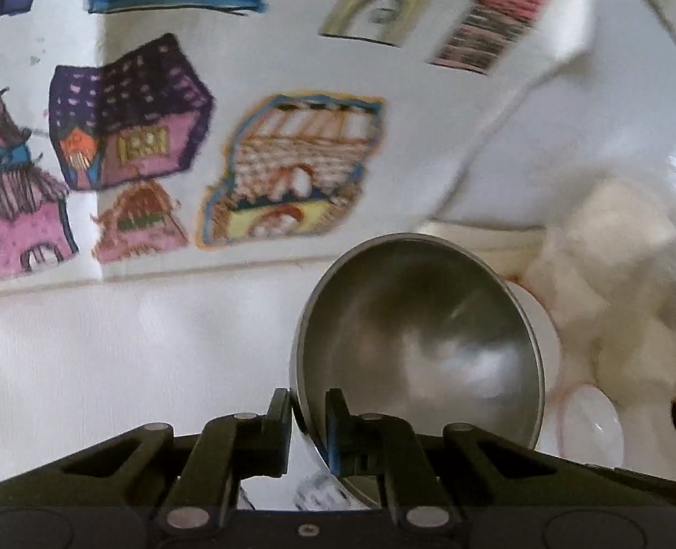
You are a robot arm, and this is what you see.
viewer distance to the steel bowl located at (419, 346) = 18.2 centimeters
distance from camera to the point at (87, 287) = 19.2 centimeters
